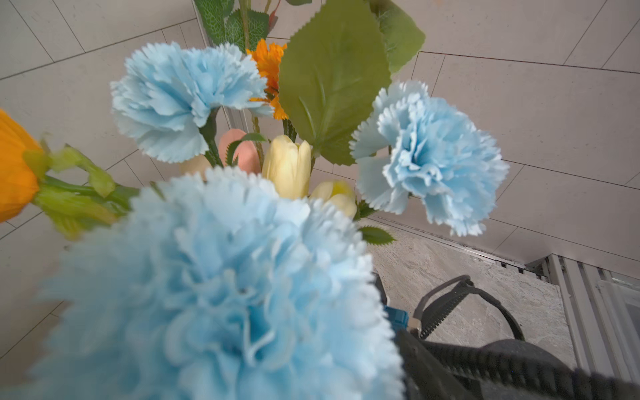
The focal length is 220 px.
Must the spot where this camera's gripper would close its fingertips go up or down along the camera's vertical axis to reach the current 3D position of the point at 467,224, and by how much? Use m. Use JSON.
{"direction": "up", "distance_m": 0.044}

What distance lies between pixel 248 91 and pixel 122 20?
36.8 centimetres

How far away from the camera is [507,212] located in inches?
17.04

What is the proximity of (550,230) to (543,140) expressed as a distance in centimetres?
18.8

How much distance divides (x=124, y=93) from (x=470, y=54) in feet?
1.306

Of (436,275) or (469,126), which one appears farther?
(436,275)

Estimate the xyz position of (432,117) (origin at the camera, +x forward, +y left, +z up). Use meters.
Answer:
(0.086, -0.046, 0.032)

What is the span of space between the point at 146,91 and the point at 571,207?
592 millimetres

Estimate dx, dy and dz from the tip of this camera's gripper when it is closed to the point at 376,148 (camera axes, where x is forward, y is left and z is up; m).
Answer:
(0.008, -0.029, 0.076)

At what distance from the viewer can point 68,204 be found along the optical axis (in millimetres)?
125

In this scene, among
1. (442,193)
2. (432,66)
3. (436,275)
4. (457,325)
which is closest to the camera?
(442,193)

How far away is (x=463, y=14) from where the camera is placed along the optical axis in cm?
28.9

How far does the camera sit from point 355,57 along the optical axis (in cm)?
10.1

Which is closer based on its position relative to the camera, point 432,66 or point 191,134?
point 191,134

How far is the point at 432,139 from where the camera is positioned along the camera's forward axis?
0.085 meters

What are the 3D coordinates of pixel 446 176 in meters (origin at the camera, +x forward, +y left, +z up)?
(0.083, -0.050, 0.011)

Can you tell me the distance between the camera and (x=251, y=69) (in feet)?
0.368

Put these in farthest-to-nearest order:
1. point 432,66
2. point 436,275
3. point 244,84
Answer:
point 436,275 > point 432,66 > point 244,84

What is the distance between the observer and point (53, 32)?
265 mm

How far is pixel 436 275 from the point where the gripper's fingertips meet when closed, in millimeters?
413

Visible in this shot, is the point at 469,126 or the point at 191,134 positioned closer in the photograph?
the point at 469,126

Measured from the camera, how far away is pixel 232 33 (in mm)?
172

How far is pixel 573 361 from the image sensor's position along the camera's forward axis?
13.22 inches

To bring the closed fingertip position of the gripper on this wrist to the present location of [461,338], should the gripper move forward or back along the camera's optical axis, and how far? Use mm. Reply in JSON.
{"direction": "forward", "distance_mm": 262}

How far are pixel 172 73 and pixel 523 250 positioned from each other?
25.24 inches

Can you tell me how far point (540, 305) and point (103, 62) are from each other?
77.5 cm

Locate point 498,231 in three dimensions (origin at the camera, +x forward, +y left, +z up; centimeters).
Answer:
(46.6, -38.7, -4.9)
